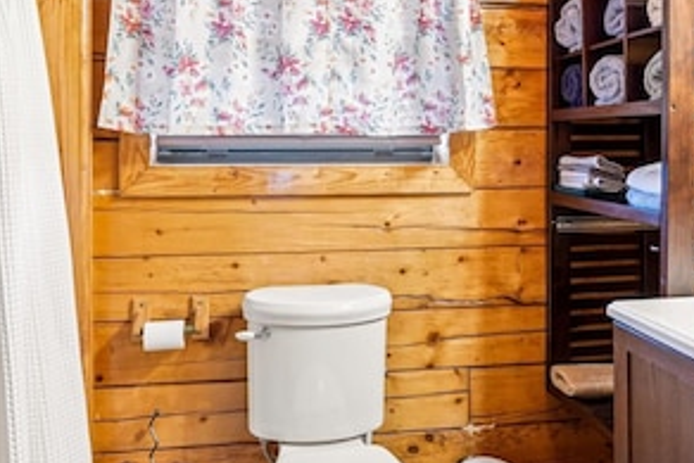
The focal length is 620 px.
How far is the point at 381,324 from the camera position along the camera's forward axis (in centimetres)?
183

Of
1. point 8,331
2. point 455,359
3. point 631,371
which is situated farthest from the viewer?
point 455,359

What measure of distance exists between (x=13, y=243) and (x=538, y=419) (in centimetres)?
168

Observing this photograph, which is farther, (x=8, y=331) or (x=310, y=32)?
(x=310, y=32)

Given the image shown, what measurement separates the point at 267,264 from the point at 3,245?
2.77ft

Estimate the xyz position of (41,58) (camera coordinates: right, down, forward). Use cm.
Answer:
(-71, -40, 137)

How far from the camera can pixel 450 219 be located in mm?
1987

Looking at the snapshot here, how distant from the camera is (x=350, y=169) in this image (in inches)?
74.4

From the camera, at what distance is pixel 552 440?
2.15 m

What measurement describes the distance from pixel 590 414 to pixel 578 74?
0.98 m

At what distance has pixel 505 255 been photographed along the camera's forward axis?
204 centimetres

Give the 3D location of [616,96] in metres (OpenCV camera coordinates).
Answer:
(0.74, -0.38, 1.68)

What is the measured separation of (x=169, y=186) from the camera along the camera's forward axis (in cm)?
182

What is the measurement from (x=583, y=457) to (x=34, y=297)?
1.77 m

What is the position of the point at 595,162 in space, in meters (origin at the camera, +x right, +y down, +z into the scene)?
(0.71, -0.21, 1.79)

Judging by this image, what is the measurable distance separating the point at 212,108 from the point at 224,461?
1.07 metres

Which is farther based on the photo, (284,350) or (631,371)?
(284,350)

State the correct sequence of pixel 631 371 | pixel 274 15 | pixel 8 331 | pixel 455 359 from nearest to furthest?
pixel 8 331, pixel 631 371, pixel 274 15, pixel 455 359

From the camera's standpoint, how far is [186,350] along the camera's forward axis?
1.91 meters

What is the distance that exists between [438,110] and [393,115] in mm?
141

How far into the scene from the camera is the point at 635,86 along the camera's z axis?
160cm

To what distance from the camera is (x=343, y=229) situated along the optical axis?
1.92 meters

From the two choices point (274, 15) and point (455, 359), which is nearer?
point (274, 15)
